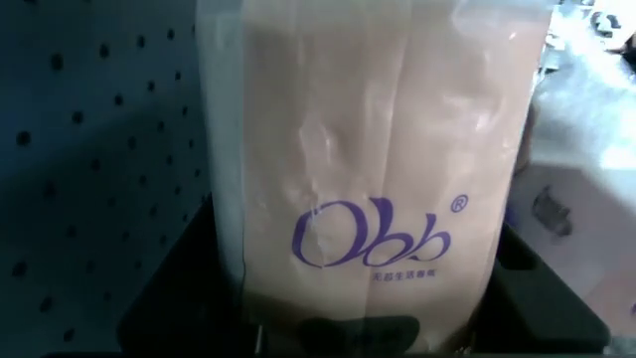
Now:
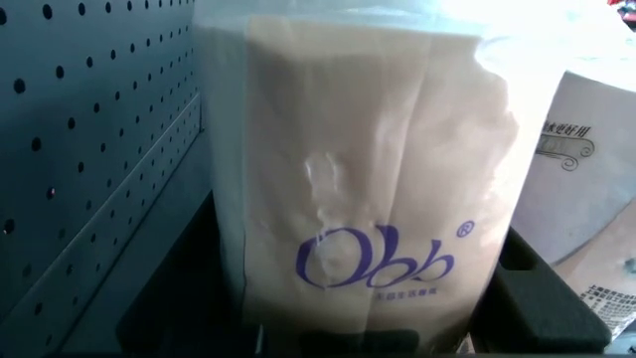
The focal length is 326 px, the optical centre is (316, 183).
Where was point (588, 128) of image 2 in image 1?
[569, 210]
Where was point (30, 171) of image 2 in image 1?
[177, 206]
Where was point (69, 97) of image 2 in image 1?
[200, 158]
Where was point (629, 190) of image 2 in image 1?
[597, 273]
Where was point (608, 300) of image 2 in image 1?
out of view
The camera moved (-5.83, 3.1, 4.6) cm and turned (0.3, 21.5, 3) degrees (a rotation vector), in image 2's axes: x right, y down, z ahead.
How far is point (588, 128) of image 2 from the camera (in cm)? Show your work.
In image 1: (569, 210)
Lens distortion: small
Corrected for the turn = (569, 210) rotated by (-0.3, -21.5, -3) degrees = (412, 199)
Parallax in x = 412 - 588 = -176 px
Pixels from centre = 412 - 316 = 96 px
Depth = (focal length · move right - pixels from centre · move ahead) / parallax = (326 · (-5.83) - 96 · 4.6) / (-176) = (-1900.58 - 441.6) / (-176) = -2342.18 / (-176) = 13.3 cm
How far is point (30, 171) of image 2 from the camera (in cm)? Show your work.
In image 1: (177, 206)
Lens distortion: small
Corrected for the turn = (177, 206) rotated by (-0.3, -21.5, -3) degrees = (-3, 228)
Parallax in y = 228 - 171 = 57 px
Pixels from centre = 228 - 183 = 45 px
Depth = (focal length · move down - pixels from centre · move ahead) / parallax = (326 · 3.1 - 45 · 4.6) / 57 = (1010.6 - 207) / 57 = 803.6 / 57 = 14.1 cm
